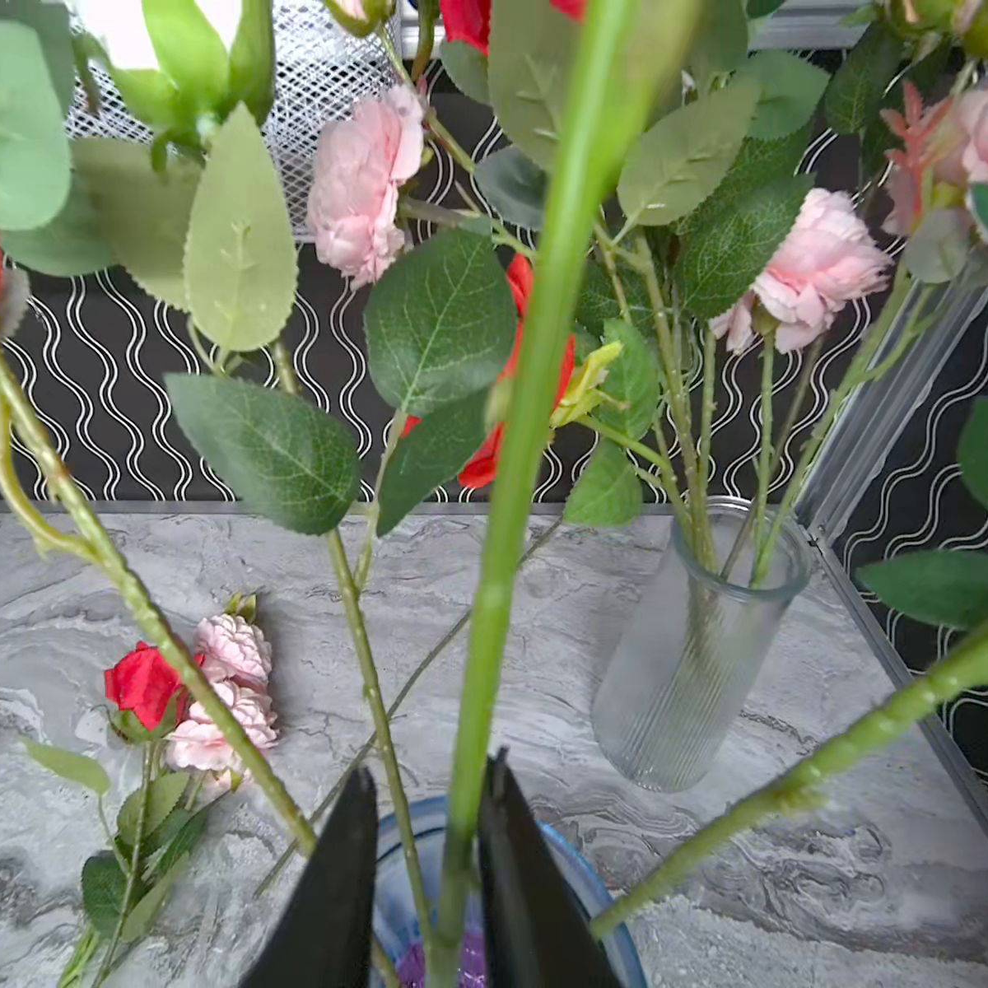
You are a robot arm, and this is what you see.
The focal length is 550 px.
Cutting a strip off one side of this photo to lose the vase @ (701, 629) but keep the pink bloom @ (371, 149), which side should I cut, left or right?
Right
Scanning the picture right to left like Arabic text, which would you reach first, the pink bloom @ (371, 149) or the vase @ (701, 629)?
The vase
